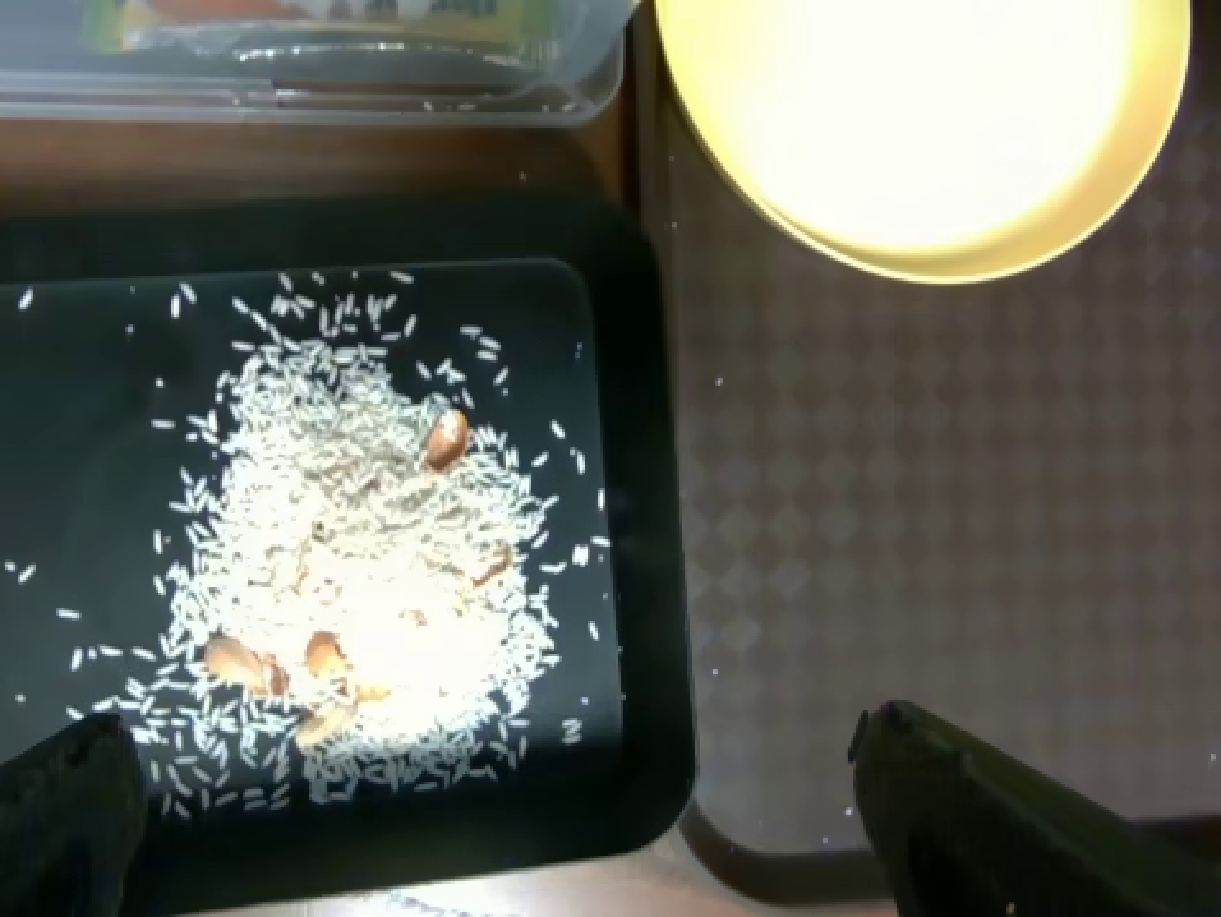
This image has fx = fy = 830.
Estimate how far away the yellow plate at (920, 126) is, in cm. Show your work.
Physical size ≈ 15.5 cm
Opposite edges: (698, 141), (1163, 141)
Apparent size = 1163 − 698 = 465 px
Distance from the camera = focal length × physical size ÷ apparent size = 830 × 15.5 ÷ 465 = 27.7 cm
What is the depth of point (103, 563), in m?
0.25
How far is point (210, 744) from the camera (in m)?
0.25
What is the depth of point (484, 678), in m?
0.26
